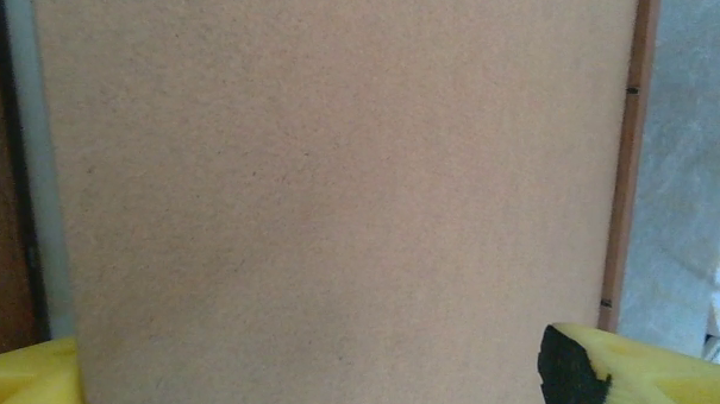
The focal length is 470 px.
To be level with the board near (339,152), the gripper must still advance 4.7 centimeters.
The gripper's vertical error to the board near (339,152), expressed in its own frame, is 2.3 centimeters up.
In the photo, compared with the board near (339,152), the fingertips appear lower.
